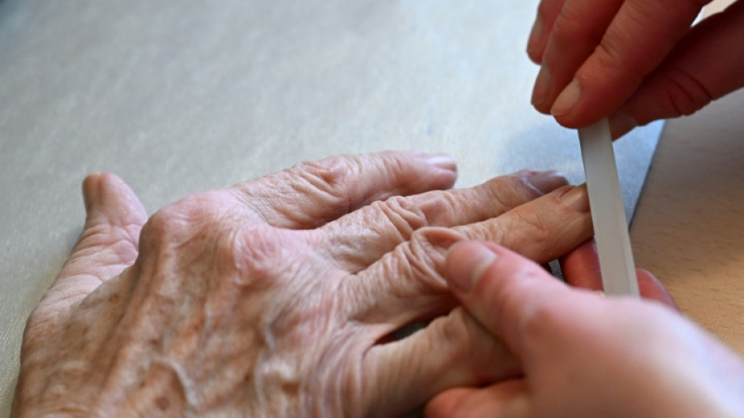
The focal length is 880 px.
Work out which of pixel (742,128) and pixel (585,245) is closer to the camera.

pixel (585,245)

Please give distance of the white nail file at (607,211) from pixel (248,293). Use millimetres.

128

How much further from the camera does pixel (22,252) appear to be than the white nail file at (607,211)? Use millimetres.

80

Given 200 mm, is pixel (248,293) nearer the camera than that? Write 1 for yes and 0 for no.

0

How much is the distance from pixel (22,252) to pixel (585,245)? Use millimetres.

242

